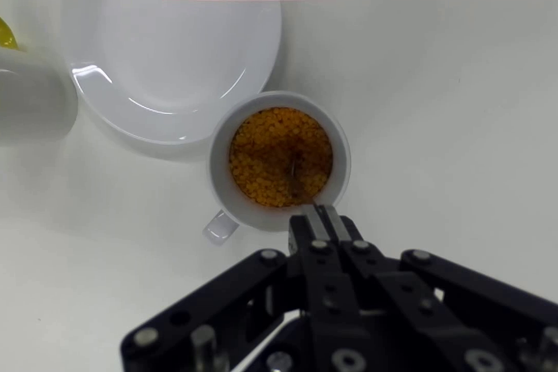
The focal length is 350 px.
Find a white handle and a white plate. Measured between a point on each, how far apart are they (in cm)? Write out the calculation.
White handle: pixel (219, 230), depth ≈ 32.4 cm
White plate: pixel (170, 58), depth ≈ 30.8 cm
Gap in the image plane ≈ 15.7 cm
Depth gap = 32.4 − 30.8 = 1.6 cm
Total distance = √(gap in the image plane² + depth gap²) = √(15.7² + 1.6²) = 15.8 cm
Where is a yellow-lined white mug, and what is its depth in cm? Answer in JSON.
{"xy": [0, 98], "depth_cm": 24.3}
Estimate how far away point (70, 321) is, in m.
0.366
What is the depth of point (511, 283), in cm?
30.2
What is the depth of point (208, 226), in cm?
32.6
